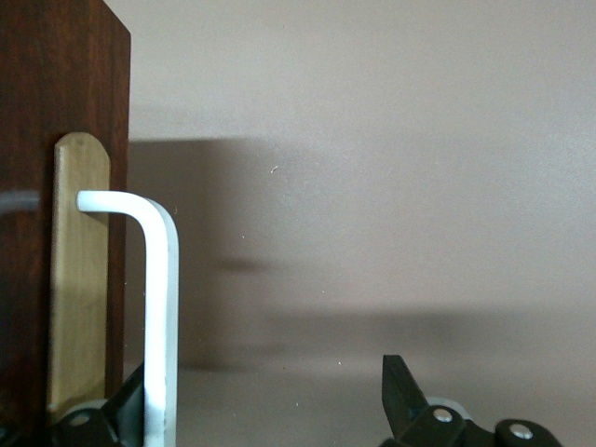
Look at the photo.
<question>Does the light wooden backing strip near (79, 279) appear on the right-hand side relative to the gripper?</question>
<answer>no</answer>
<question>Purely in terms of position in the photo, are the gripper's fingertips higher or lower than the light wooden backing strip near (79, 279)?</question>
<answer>lower</answer>
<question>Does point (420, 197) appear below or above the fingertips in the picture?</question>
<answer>above</answer>
